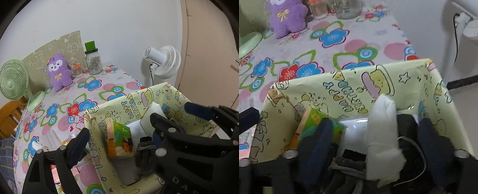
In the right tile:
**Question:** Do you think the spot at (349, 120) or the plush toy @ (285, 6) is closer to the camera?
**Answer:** spot at (349, 120)

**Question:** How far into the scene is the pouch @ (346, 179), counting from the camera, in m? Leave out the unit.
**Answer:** 0.161

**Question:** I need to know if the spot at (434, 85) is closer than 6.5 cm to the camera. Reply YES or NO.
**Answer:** NO

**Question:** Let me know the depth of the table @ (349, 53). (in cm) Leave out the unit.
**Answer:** 36.6

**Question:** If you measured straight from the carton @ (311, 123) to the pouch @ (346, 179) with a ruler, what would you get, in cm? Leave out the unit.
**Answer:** 7.8

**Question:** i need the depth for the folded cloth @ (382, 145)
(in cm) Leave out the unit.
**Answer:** 14.7

